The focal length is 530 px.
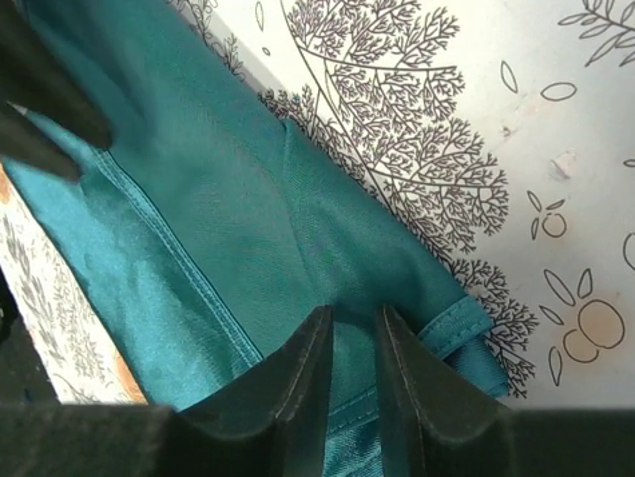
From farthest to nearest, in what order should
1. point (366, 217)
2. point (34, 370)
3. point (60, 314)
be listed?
point (34, 370)
point (60, 314)
point (366, 217)

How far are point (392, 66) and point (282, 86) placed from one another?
1.66 inches

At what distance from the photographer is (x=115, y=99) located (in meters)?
0.209

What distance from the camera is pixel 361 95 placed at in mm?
148

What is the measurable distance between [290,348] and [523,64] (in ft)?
0.266

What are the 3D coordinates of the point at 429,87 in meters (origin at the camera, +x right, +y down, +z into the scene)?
(0.029, -0.039, 0.133)

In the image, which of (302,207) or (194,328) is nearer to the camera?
(302,207)

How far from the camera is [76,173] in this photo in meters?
0.182

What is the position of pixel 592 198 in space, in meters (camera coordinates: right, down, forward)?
(0.060, -0.009, 0.110)

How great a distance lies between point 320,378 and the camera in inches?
3.69

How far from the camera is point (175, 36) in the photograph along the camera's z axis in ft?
0.606

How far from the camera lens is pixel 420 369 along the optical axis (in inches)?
3.71

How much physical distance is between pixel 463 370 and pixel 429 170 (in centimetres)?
5.3

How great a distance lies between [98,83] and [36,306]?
202mm

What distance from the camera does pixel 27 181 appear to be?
276 millimetres

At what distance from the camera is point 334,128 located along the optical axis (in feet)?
0.514

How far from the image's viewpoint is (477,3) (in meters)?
0.121

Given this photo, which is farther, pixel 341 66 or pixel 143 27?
pixel 143 27

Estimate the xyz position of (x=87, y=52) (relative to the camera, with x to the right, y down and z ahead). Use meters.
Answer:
(-0.087, -0.071, 0.208)

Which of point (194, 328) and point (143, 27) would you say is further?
point (194, 328)

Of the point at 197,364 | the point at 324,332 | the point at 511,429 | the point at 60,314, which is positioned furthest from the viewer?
the point at 60,314

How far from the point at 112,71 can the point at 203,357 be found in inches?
4.52

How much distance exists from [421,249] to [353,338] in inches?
1.38
